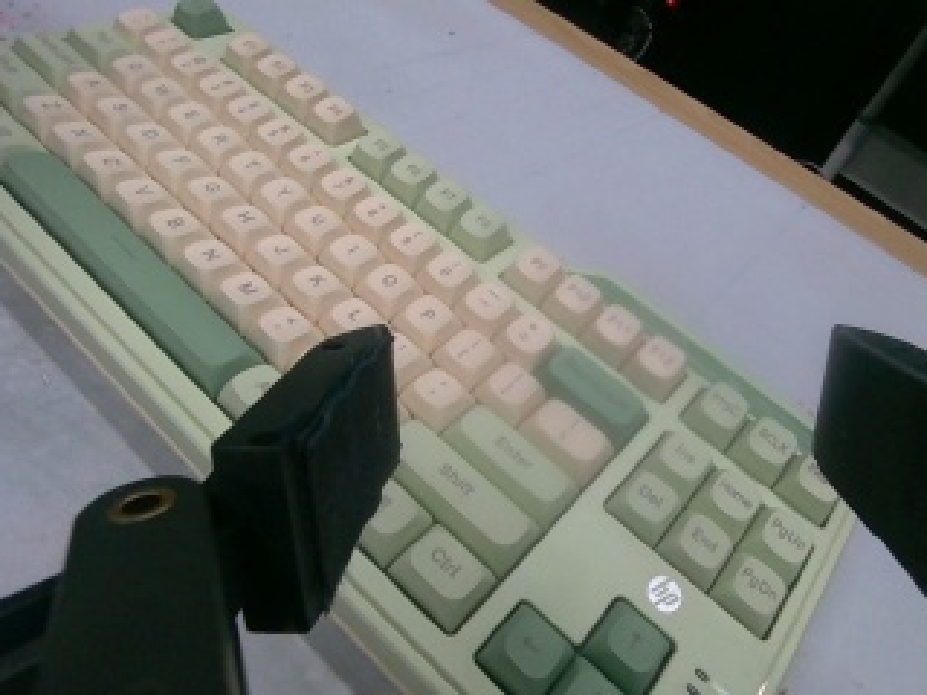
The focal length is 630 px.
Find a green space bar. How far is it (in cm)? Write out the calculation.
Pixel: (160, 299)
Edges: (105, 290), (148, 247)
Span in pixels = sqrt((148 - 105)**2 + (290 - 247)**2) = 61 px
Physical span ~ 1.8 cm
Distance = focal length * physical span / span in pixels = 630 * 1.8 / 61 = 18.6 cm
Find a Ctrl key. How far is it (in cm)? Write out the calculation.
Pixel: (438, 571)
Edges: (412, 546), (473, 608)
Span in pixels = sqrt((473 - 412)**2 + (608 - 546)**2) = 87 px
Physical span ~ 2.2 cm
Distance = focal length * physical span / span in pixels = 630 * 2.2 / 87 = 15.9 cm
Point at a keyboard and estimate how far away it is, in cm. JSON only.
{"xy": [606, 531], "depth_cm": 18.3}
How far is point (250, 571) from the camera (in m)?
0.068
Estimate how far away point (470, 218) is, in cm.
24.1
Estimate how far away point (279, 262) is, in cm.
20.8
